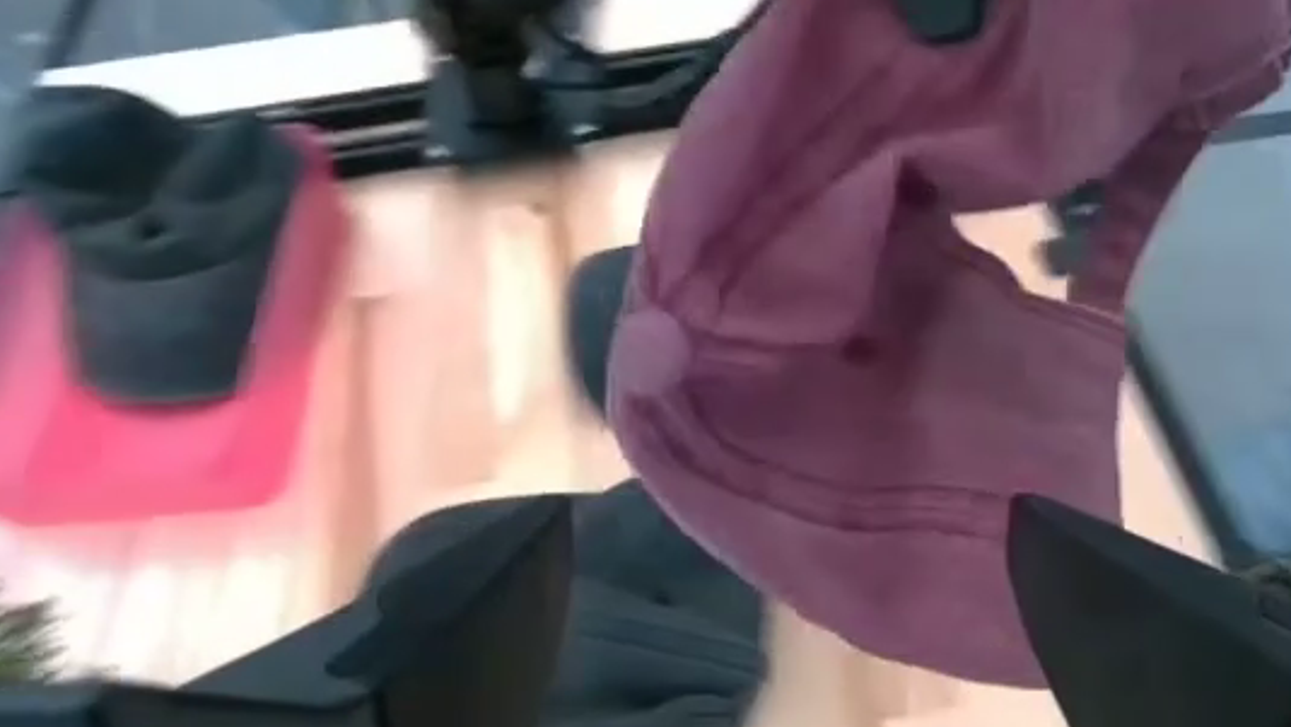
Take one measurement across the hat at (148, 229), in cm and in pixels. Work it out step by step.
Physical size ~ 18.4 cm
Edge pixels: (117, 400), (170, 115)
Size in pixels = sqrt((170 - 117)**2 + (400 - 115)**2) = 290 px
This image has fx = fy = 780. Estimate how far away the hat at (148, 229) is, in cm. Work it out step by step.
Distance from the camera = focal length * physical size / size in pixels = 780 * 18.4 / 290 = 49.5 cm
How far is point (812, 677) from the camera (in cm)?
39.1
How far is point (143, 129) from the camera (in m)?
0.485
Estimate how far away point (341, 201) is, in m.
0.553
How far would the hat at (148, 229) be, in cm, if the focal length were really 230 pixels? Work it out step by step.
Distance from the camera = focal length * physical size / size in pixels = 230 * 18.4 / 290 = 14.6 cm
